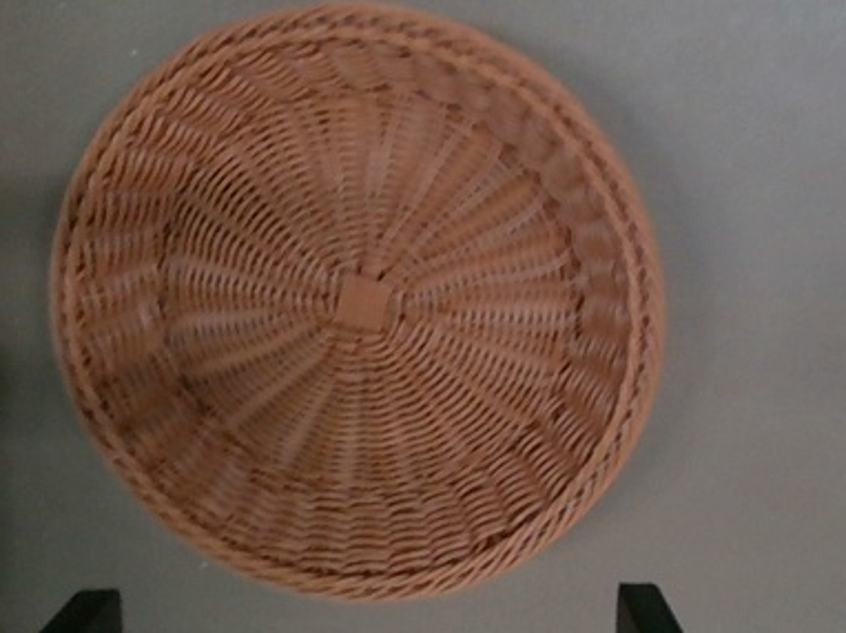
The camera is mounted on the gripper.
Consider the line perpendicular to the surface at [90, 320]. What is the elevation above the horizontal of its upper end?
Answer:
About 31°.
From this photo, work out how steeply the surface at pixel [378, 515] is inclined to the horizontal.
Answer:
About 48°.
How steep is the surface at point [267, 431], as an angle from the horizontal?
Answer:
About 3°.
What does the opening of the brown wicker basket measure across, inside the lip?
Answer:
About 0.274 m.
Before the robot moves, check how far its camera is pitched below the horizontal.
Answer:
About 74°.
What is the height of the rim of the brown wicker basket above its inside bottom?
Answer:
About 0.047 m.
